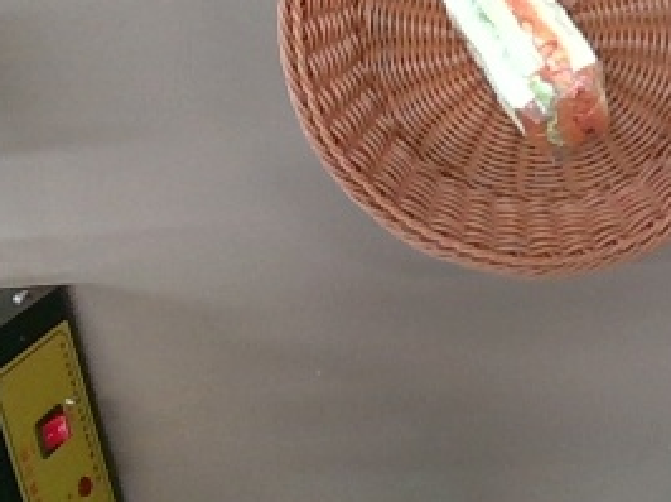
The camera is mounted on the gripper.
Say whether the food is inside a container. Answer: Yes, it is.
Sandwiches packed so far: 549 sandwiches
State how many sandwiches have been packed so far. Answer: 549 sandwiches
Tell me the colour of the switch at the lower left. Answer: The switch is red.
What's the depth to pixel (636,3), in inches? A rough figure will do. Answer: About 22 in.
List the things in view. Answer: Woven basket, wrapped sandwich, black device with a yellow panel, grey surface
